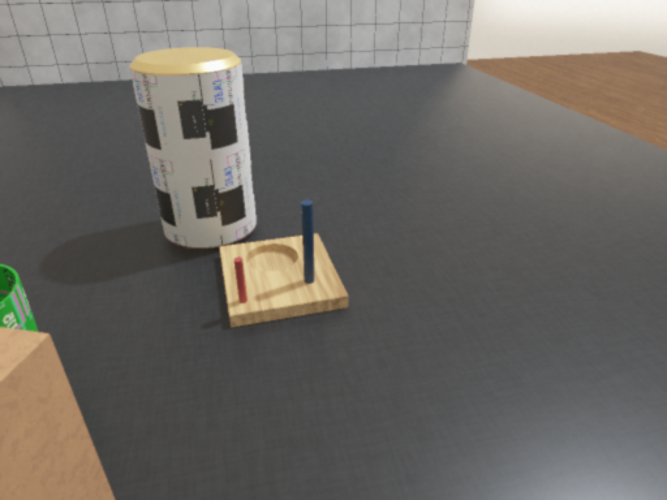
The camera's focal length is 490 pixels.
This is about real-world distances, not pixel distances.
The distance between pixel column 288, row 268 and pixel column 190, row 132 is 100 mm.
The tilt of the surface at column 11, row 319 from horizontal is 89°.
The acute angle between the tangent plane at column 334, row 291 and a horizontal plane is 2°.
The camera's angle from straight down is 59°.
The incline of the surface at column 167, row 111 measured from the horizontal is 90°.
